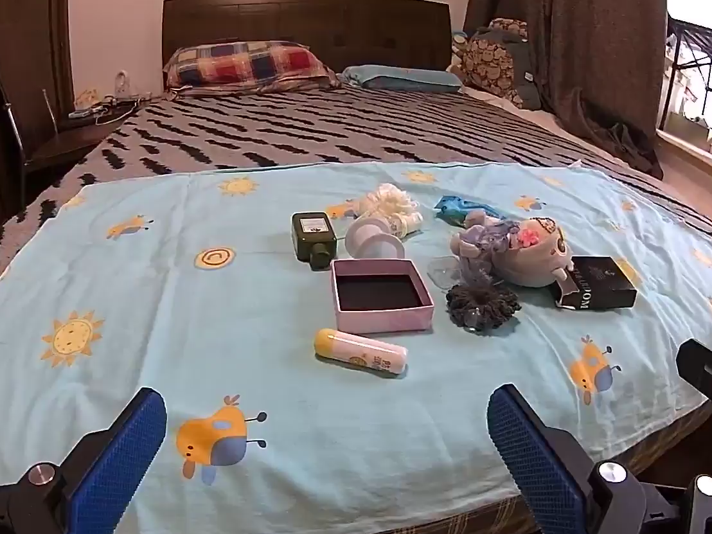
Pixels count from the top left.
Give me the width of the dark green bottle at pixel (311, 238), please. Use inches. 1.7 in
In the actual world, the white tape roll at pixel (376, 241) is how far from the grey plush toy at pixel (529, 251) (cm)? 14.1 cm
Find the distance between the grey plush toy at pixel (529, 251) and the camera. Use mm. 322 mm
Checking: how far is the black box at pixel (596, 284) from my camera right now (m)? 0.318 m
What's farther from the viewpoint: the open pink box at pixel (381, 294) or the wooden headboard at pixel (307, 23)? The wooden headboard
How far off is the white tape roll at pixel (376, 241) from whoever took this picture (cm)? 35.7 cm
